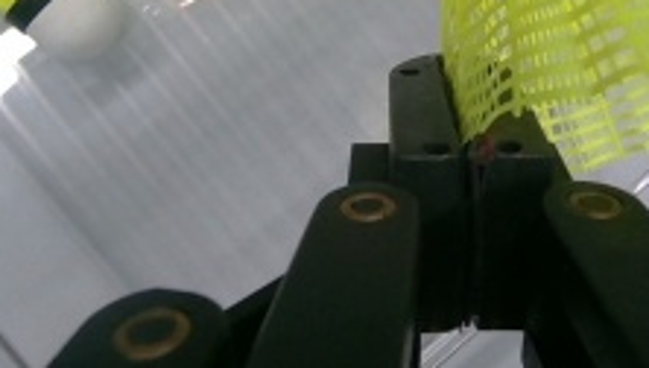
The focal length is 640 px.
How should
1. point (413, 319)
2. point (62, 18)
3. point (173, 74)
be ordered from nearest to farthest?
point (413, 319) → point (62, 18) → point (173, 74)

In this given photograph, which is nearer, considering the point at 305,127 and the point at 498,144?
the point at 498,144

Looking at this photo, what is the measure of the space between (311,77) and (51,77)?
8.2 centimetres

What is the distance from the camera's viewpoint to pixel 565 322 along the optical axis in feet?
0.245

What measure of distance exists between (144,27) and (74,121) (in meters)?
0.037

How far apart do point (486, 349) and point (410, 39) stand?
0.110 meters

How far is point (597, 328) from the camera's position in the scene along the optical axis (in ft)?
0.205

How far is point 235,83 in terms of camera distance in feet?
0.702

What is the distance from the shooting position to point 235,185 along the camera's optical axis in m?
0.215

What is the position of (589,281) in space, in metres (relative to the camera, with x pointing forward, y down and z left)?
(0.065, 0.010, -0.028)

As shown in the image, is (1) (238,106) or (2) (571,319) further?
(1) (238,106)

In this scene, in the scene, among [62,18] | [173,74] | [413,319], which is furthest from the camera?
[173,74]

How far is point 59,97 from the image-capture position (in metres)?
0.213

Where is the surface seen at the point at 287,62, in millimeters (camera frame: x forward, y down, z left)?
(214, -41, 12)

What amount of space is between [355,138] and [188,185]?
0.056 m

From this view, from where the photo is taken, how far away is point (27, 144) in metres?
0.213

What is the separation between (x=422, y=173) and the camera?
8.8 cm

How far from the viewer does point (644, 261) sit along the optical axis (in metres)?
0.066

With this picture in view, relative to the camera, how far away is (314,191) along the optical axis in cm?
21.5

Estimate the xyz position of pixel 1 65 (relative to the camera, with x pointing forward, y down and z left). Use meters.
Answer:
(0.213, -0.038, 0.100)

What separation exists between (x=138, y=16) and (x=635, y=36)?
17.1 cm

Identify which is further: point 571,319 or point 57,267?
point 57,267

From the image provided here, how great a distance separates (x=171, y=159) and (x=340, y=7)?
75 mm
